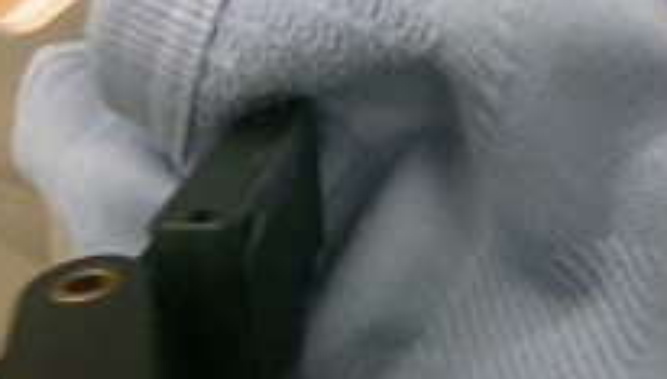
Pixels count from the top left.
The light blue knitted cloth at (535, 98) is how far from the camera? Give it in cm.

approximately 8.7 centimeters

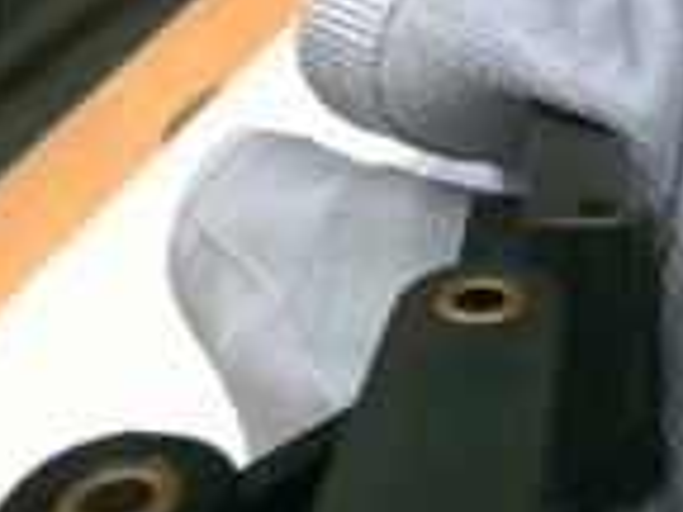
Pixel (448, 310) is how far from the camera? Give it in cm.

approximately 7.6 centimeters

